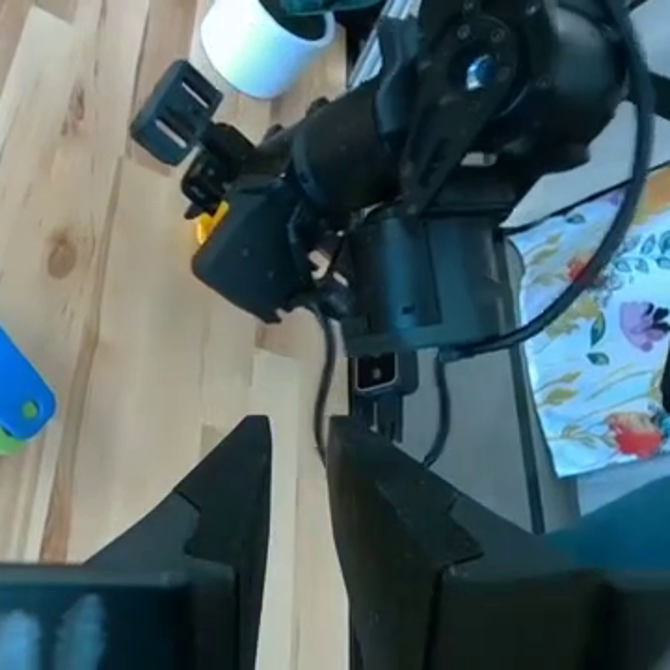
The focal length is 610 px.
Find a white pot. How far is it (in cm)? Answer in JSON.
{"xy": [259, 54], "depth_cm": 52.1}
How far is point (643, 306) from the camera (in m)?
1.88
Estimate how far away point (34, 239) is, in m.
0.40
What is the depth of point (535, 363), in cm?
212.9
